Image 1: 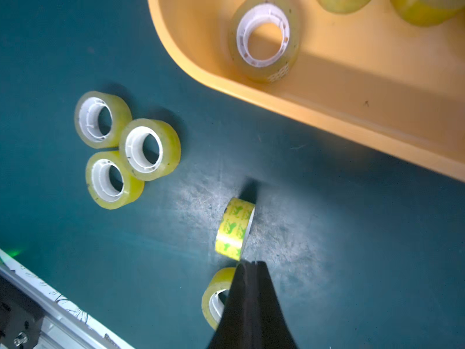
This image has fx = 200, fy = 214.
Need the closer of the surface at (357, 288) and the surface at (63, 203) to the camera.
the surface at (357, 288)

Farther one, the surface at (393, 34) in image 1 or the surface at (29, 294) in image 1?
the surface at (29, 294) in image 1

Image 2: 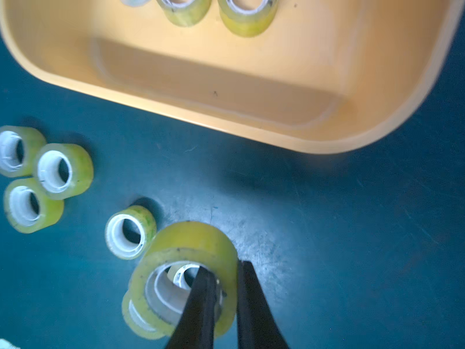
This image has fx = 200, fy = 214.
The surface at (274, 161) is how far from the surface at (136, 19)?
approx. 16.2 centimeters

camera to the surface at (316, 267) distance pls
approx. 16.8 centimeters

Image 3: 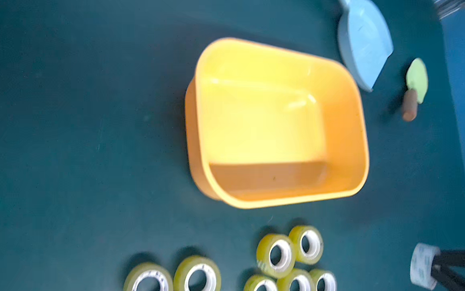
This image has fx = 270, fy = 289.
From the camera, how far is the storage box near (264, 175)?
approx. 34.5 centimeters

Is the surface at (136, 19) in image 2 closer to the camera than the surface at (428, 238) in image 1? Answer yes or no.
no

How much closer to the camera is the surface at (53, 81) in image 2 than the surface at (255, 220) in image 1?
6.4 centimeters

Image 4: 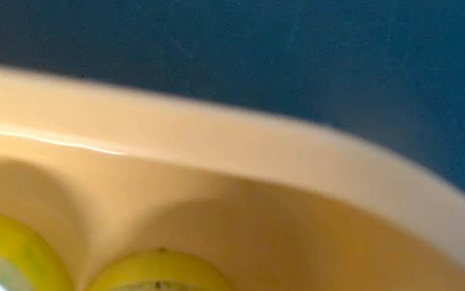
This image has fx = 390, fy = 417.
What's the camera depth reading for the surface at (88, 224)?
approx. 9.8 centimeters

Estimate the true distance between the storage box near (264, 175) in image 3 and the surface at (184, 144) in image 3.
approx. 11.2 centimeters

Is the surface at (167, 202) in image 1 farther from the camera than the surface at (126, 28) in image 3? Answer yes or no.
no

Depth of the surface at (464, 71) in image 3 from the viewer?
approx. 67.4 centimeters

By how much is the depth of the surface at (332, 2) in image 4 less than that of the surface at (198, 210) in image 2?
6.6 centimeters

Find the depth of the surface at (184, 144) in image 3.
approx. 29.9 centimeters

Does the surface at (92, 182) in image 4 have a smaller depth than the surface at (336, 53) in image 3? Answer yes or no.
yes

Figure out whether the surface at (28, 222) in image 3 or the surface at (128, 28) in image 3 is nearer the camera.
the surface at (28, 222) in image 3

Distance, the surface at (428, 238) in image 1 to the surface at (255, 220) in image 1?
approx. 12.5 centimeters

